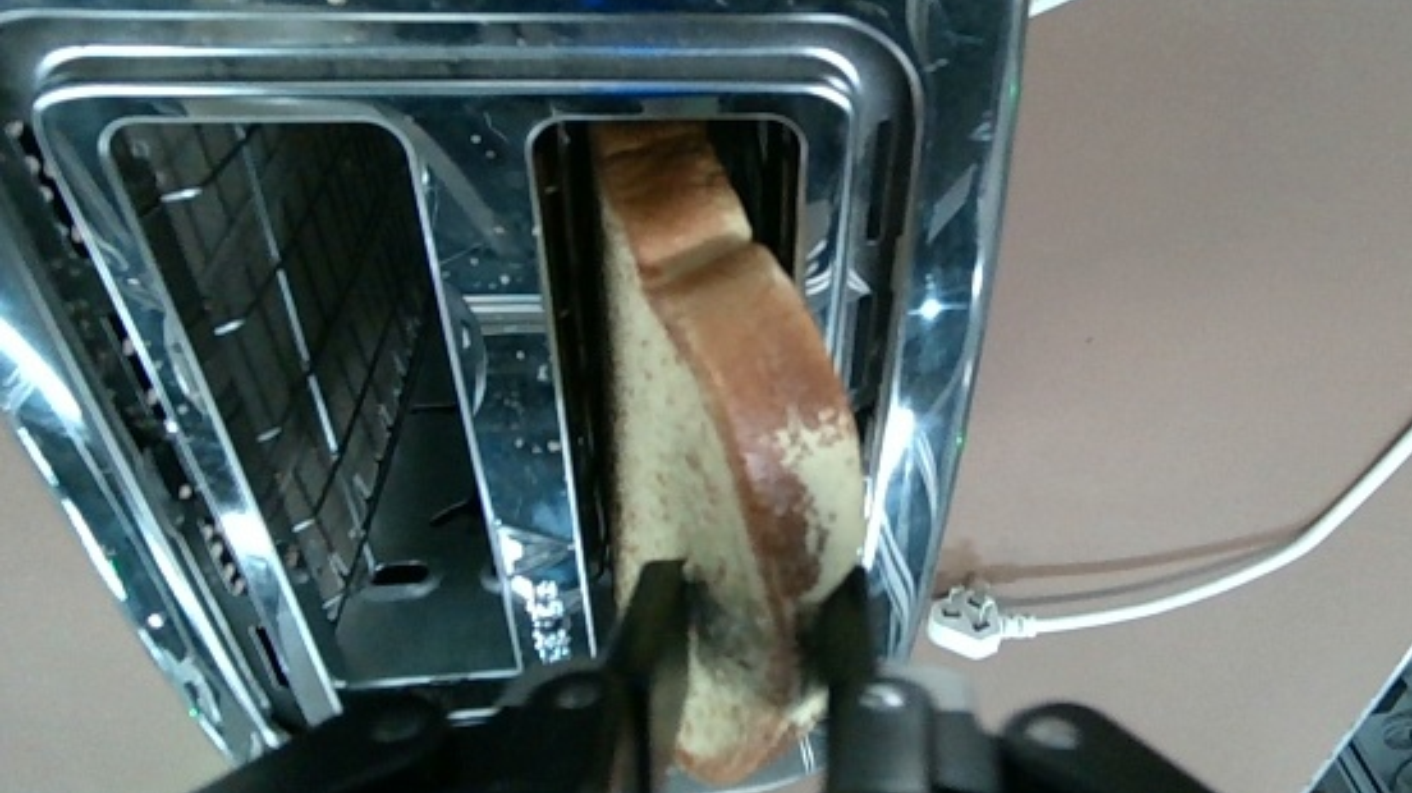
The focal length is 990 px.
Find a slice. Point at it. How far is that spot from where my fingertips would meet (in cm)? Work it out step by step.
Where the fingertips would meet: at (759, 623), depth ≈ 16.4 cm
Slice: at (730, 415), depth ≈ 12.8 cm
Ahead = object depth − fingertip depth = 12.8 − 16.4 = -3.6 cm
Right of the fingertips ≈ -0.1 cm
Down from the fingertips ≈ -4.0 cm
Straight-line distance = √(ahead² + right² + down²) = √((-3.6)² + (-0.1)² + (-4.0)²) = 5.4 cm
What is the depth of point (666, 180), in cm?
14.2
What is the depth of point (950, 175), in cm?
14.1
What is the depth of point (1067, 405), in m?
0.436
